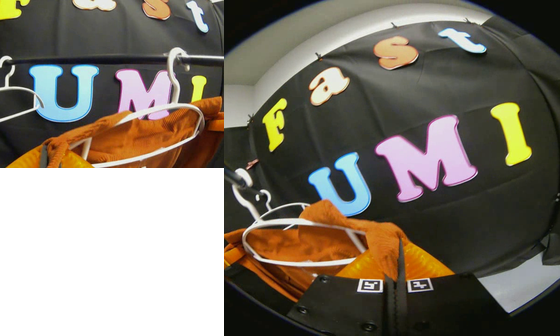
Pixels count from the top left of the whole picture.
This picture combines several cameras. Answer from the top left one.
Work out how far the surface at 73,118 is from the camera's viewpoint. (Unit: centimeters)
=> 68.8 cm
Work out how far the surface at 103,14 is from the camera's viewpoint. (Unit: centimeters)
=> 71.5 cm
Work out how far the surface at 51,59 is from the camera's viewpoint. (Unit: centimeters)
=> 27.5 cm
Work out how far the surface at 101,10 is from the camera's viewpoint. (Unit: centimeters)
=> 71.1 cm
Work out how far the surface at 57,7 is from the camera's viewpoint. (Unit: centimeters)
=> 64.6 cm
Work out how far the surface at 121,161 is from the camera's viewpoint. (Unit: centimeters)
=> 20.1 cm
